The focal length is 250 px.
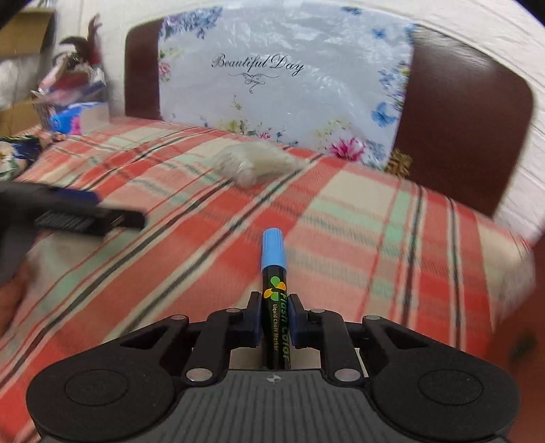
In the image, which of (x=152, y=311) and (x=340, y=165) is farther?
(x=340, y=165)

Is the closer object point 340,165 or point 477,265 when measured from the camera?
point 477,265

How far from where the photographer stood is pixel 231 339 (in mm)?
86

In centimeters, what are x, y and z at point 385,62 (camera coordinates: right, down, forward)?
(14.9, -24.1, 26.1)

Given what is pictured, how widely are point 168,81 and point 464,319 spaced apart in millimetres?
601

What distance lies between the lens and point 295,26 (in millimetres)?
277

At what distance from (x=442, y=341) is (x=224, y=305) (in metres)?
0.155

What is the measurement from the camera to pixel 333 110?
33.3 cm

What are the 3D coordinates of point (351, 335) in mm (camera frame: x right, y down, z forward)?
(28, 36, 87)

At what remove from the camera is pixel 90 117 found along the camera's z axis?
1.304ft

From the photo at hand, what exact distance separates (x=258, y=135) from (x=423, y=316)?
0.374 metres

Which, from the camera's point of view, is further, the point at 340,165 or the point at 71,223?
the point at 340,165

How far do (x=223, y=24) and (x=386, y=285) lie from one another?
1.498ft

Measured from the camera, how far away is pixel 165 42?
36.2 centimetres

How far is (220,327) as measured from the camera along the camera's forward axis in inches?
3.16

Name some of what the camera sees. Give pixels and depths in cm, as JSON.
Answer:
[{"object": "black liquid chalk marker", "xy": [274, 300], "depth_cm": 12.6}]

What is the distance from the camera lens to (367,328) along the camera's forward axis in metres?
0.084

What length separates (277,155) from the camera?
0.266 meters
